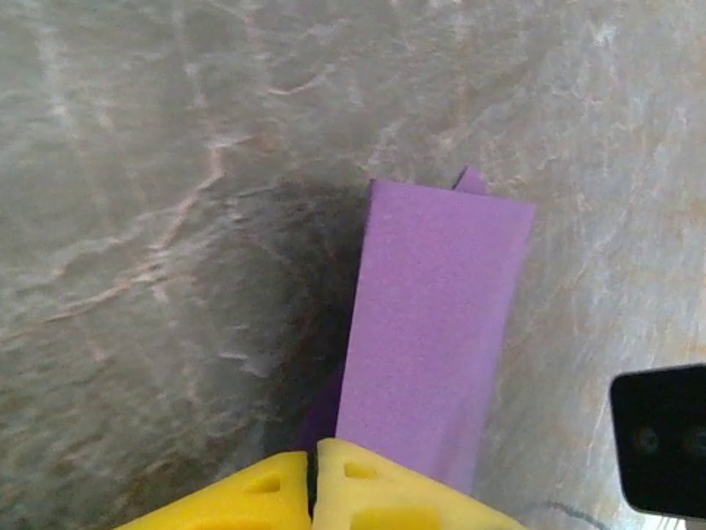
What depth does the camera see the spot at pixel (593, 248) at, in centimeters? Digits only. 26.0
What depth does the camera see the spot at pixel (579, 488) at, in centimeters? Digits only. 28.3
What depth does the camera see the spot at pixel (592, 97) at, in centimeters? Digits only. 23.7
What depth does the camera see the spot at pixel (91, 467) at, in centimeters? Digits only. 7.9
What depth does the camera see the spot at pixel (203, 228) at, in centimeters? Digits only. 9.0
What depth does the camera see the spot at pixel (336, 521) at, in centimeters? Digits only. 6.6
